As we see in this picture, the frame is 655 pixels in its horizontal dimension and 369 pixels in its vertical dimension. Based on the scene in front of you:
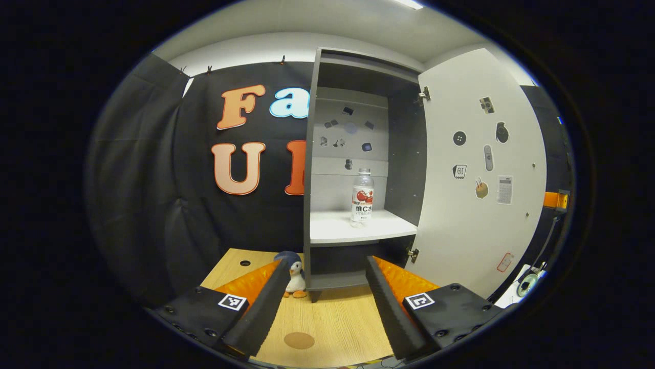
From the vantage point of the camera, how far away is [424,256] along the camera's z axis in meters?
0.388

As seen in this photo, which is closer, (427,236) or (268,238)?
(427,236)

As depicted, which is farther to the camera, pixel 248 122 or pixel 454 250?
pixel 248 122

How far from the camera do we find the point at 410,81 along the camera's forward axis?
399 millimetres

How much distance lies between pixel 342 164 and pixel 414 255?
485mm

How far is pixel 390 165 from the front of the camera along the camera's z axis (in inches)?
26.98

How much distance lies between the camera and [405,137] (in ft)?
1.831

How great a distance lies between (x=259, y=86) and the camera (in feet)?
2.487

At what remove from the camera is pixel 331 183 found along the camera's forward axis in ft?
2.232

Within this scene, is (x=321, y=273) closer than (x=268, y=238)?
Yes

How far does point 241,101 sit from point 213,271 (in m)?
1.061

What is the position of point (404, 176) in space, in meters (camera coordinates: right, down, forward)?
(0.301, -0.048, 0.574)

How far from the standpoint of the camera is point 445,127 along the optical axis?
0.332m

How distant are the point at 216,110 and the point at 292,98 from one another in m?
0.479

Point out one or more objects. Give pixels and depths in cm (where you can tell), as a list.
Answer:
- tall dark grey cabinet (313, 154)
- white cabinet door (476, 216)
- small plush penguin (295, 279): 50.6 cm
- white shelf (337, 231): 45.3 cm
- round brown coaster (300, 341)
- light wooden table (337, 328)

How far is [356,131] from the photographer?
0.678m

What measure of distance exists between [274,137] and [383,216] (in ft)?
2.248

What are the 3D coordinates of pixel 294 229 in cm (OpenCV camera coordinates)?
(-17.3, 27.0, 87.2)
